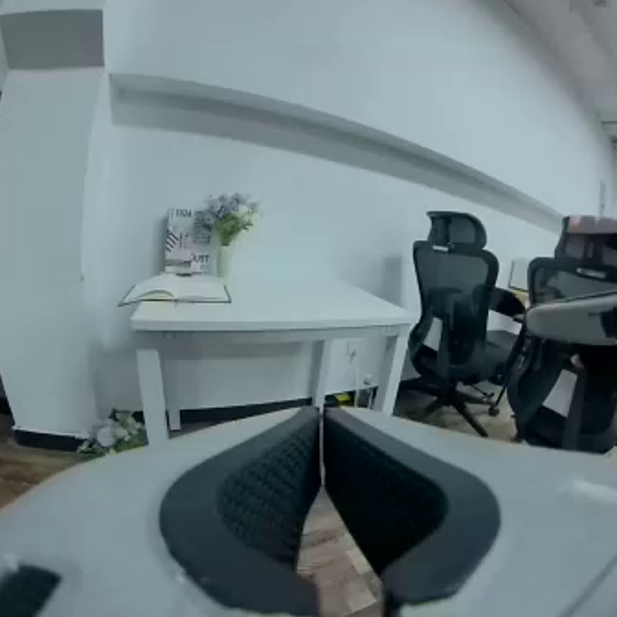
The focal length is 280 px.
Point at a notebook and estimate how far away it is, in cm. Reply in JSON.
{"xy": [177, 292], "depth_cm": 72.5}
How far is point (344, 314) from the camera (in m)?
0.766
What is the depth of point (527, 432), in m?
0.882
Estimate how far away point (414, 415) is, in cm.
149.4
